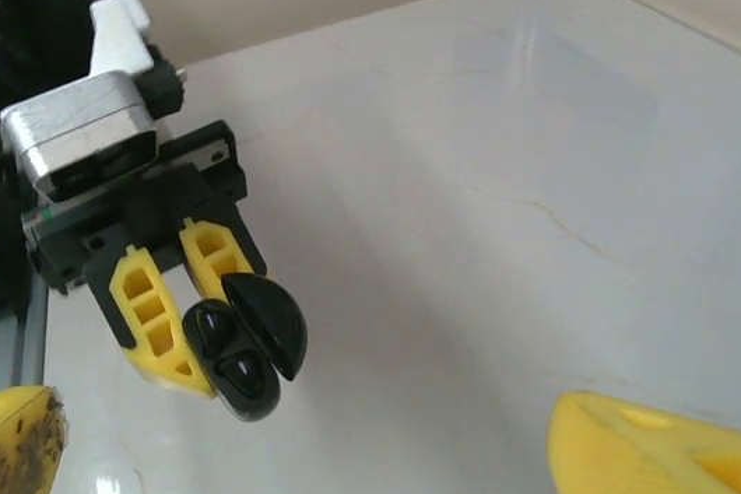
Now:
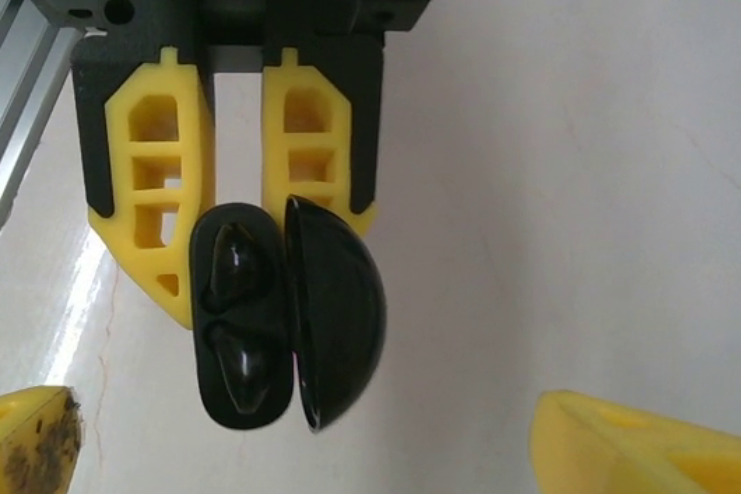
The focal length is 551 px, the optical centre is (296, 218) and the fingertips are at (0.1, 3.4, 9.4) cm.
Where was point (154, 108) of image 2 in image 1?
[133, 279]
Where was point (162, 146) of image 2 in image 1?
[146, 294]
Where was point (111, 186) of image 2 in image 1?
[129, 329]
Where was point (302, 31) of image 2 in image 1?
[188, 208]
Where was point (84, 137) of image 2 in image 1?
[104, 309]
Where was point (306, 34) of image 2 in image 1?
[190, 208]
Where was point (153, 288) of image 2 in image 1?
[176, 377]
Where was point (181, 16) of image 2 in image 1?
[127, 231]
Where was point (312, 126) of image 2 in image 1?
[216, 248]
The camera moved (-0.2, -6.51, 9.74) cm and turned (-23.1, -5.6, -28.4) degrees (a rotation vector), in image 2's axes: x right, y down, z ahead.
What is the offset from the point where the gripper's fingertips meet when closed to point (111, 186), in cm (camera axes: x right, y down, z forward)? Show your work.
In image 1: (129, 329)
Lens distortion: small
Corrected for the turn = (129, 329) rotated by (23.1, 5.6, 28.4) degrees = (203, 32)
Parallax in y = 32 - 186 = -154 px
Pixels from centre = 32 - 218 = -186 px
Depth = (focal length × move down - pixels from centre × move ahead) / parallax = (551 × (-6.51) - (-186) × 9.74) / (-154) = (-3587.01 - (-1811.64)) / (-154) = -1775.37 / (-154) = 11.5 cm
Right of the camera = (x - centre x) × depth / focal length = (111 - 296) × 11.5 / 551 = -3.9 cm
Down from the camera = (y - centre y) × depth / focal length = (186 - 218) × 11.5 / 551 = -0.7 cm
From the fingertips = (right, down, depth) - fingertips = (-3.9, -0.7, 11.5) - (0.1, 3.4, 9.4) = (-4.0, -4.1, 2.1) cm
Between the fingers? no
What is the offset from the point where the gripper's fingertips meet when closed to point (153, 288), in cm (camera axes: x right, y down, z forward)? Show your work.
In image 1: (176, 377)
Lens distortion: small
Corrected for the turn = (176, 377) rotated by (23.1, 5.6, 28.4) degrees = (226, 98)
Parallax in y = 98 - 288 = -190 px
Pixels from centre = 98 - 218 = -120 px
Depth = (focal length × move down - pixels from centre × move ahead) / parallax = (551 × (-6.51) - (-120) × 9.74) / (-190) = (-3587.01 - (-1168.8)) / (-190) = -2418.21 / (-190) = 12.7 cm
Right of the camera = (x - centre x) × depth / focal length = (153 - 296) × 12.7 / 551 = -3.3 cm
Down from the camera = (y - centre y) × depth / focal length = (288 - 218) × 12.7 / 551 = 1.6 cm
From the fingertips = (right, down, depth) - fingertips = (-3.3, 1.6, 12.7) - (0.1, 3.4, 9.4) = (-3.4, -1.8, 3.3) cm
Between the fingers? no
